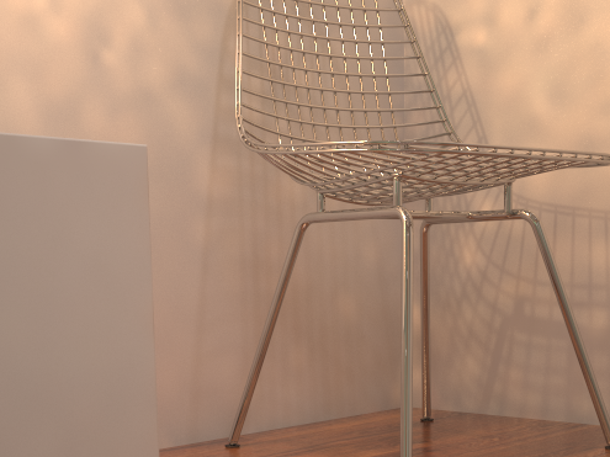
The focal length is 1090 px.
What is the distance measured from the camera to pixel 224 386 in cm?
192

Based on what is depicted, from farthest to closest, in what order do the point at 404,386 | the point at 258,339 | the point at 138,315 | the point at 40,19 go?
the point at 258,339 → the point at 40,19 → the point at 404,386 → the point at 138,315

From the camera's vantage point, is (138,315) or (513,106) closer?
(138,315)

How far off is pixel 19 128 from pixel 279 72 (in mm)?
564

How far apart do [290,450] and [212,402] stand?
198 millimetres

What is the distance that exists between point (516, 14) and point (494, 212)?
1.67 ft

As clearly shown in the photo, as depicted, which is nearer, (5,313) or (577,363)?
(5,313)

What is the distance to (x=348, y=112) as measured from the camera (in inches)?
86.2

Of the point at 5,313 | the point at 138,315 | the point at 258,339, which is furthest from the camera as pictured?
the point at 258,339

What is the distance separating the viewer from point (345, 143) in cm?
152

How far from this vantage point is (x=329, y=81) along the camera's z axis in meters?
2.15

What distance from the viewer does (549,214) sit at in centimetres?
207

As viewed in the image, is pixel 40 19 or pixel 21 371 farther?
pixel 40 19

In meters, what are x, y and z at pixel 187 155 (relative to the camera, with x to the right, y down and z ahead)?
(-0.20, -0.12, 1.89)

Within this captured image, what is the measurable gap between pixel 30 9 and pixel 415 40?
0.72 meters

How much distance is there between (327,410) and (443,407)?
270 millimetres

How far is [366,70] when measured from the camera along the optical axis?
2.24m

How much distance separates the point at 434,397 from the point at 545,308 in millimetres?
323

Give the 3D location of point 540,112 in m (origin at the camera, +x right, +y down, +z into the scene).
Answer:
(0.44, -0.21, 2.10)

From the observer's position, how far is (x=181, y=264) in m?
1.87

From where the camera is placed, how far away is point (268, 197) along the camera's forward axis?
2021mm

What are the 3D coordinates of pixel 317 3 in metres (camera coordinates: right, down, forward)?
(0.02, -0.39, 2.00)

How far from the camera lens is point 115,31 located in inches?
70.6
